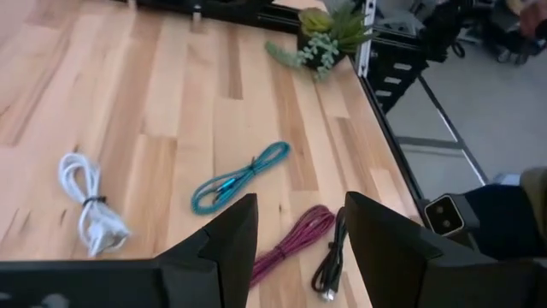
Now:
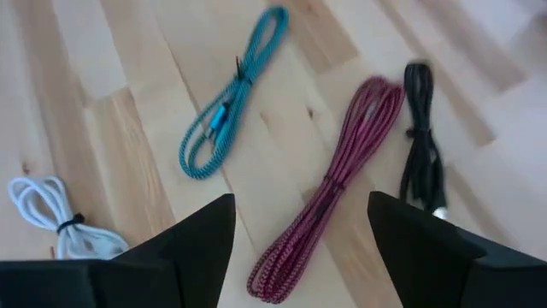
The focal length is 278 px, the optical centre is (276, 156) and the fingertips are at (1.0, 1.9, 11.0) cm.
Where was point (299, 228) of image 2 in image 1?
[254, 266]
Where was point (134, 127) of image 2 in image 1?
[168, 163]
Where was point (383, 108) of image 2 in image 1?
[321, 223]
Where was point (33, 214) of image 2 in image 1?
[70, 182]
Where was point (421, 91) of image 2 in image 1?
[344, 224]
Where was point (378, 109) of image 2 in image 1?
[318, 223]
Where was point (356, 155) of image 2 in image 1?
[298, 242]
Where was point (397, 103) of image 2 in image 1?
[330, 224]
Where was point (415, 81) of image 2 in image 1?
[342, 219]
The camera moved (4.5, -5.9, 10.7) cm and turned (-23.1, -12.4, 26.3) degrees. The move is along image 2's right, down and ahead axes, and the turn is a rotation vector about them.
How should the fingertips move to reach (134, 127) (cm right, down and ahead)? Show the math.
Match in image 1: (168, 163)
Lens distortion: small
Without the rotation = (168, 163) rotated by (23.1, 12.4, -26.3) degrees = (217, 87)
Parallax in x = 217 - 134 = 83 px
Pixels from centre = 217 - 276 = -59 px
Depth = (focal length * move right - pixels from centre * move ahead) / parallax = (278 * 4.5 - (-59) * 10.7) / 83 = (1251 - (-631.3)) / 83 = 1882.3 / 83 = 22.7 cm
Right of the camera = (x - centre x) * depth / focal length = (134 - 276) * 22.7 / 278 = -11.6 cm
Down from the camera = (y - centre y) * depth / focal length = (127 - 156) * 22.7 / 278 = -2.4 cm
Offset = (right, down, depth) - fingertips = (-11.6, -2.4, 22.7) - (1.0, 1.9, 11.0) = (-12.6, -4.3, 11.7) cm
Is that point where the fingertips would close? no
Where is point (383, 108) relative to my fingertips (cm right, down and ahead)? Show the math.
Match in image 1: (321, 223)
Lens distortion: small
Without the rotation = (321, 223) rotated by (23.1, 12.4, -26.3) degrees = (386, 70)
Parallax in y = 70 - 108 = -38 px
Pixels from centre = 70 - 156 = -86 px
Depth = (focal length * move down - pixels from centre * move ahead) / parallax = (278 * (-5.9) - (-86) * 10.7) / (-38) = (-1640.2 - (-920.2)) / (-38) = -720 / (-38) = 18.9 cm
Right of the camera = (x - centre x) * depth / focal length = (383 - 276) * 18.9 / 278 = 7.3 cm
Down from the camera = (y - centre y) * depth / focal length = (108 - 156) * 18.9 / 278 = -3.3 cm
Offset = (right, down, depth) - fingertips = (7.3, -3.3, 18.9) - (1.0, 1.9, 11.0) = (6.3, -5.2, 7.9) cm
Is that point where the fingertips would close? no
